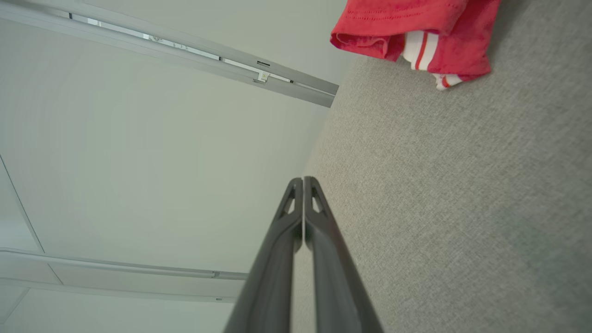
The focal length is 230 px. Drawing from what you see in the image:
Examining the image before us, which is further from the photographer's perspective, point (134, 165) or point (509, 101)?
point (134, 165)

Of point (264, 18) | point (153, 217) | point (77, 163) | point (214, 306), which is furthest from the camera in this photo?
point (214, 306)

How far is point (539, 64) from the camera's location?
0.11 metres

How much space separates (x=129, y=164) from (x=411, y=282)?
832 mm

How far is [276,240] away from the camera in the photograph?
0.07 meters

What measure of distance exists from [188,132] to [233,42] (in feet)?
0.96

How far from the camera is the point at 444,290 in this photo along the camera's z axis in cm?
14.2

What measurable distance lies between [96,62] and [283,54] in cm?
46.7

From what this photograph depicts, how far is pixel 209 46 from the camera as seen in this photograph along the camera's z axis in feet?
1.94

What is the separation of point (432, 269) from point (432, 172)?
0.219 feet

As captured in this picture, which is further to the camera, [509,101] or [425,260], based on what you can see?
[425,260]

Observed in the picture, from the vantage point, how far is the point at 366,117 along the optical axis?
0.27 m

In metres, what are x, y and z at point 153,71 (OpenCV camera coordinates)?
(-0.363, -0.240, 0.579)

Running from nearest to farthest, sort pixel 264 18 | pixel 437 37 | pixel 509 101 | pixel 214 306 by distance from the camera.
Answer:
pixel 509 101, pixel 437 37, pixel 264 18, pixel 214 306

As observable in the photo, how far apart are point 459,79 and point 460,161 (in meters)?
0.06

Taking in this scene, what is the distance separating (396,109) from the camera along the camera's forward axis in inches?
8.50

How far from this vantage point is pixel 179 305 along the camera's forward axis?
3.254 ft

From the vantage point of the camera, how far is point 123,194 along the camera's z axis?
77.7 centimetres

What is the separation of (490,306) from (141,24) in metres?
0.73

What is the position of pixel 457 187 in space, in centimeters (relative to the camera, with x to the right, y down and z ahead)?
(10.5, 1.5, 14.6)

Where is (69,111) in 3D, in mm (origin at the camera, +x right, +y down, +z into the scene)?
(-611, -146, 597)

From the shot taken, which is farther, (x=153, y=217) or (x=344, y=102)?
(x=153, y=217)

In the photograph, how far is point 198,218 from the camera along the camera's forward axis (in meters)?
0.90
